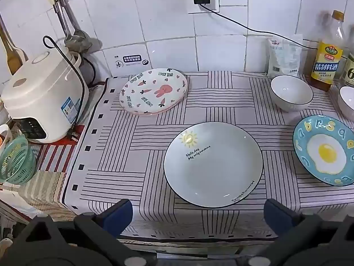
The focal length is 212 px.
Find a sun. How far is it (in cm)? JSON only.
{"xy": [189, 139], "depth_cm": 45.8}
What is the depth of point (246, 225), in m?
0.44
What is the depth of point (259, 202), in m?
0.39
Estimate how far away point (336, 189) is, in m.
0.38
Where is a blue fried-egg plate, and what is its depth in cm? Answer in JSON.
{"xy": [328, 150], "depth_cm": 42.7}
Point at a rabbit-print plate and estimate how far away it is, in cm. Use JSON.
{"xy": [153, 91], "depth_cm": 58.6}
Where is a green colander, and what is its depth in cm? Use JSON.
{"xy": [16, 159], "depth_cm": 42.7}
